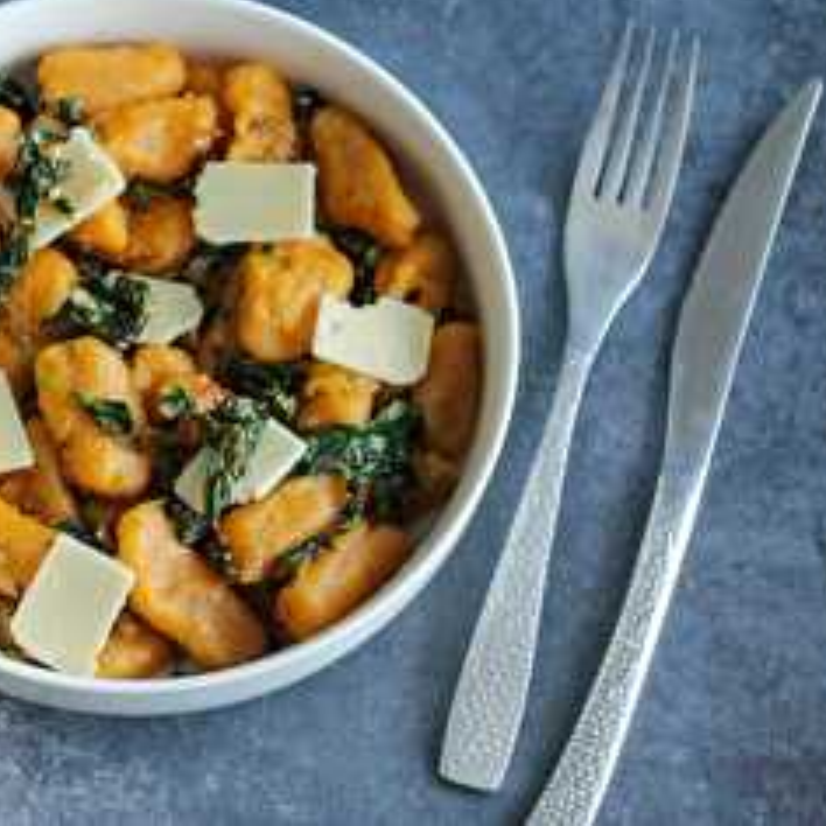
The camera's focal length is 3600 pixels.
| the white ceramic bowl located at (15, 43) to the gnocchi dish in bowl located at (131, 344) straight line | 8.7 centimeters. |
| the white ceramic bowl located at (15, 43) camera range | 92.1 centimeters. |
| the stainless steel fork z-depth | 92.2 centimeters. |
